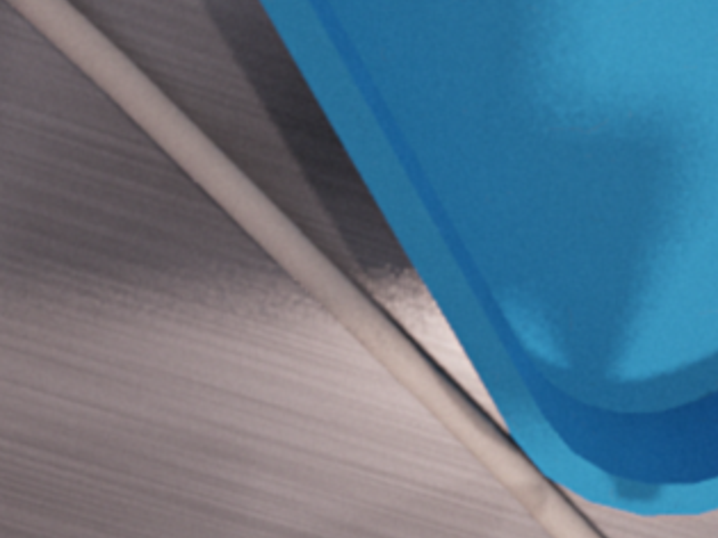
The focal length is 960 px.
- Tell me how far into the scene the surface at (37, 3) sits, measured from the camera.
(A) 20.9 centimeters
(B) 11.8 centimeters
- (B) 11.8 centimeters
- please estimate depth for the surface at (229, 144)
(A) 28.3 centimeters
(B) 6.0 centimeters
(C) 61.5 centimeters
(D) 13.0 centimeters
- (D) 13.0 centimeters
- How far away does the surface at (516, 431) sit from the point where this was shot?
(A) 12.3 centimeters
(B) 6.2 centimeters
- (A) 12.3 centimeters
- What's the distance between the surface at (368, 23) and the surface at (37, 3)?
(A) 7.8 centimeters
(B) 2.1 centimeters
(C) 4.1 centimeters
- (C) 4.1 centimeters
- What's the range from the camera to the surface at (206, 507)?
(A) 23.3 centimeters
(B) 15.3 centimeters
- (B) 15.3 centimeters
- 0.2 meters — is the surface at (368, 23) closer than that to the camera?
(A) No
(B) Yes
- (B) Yes
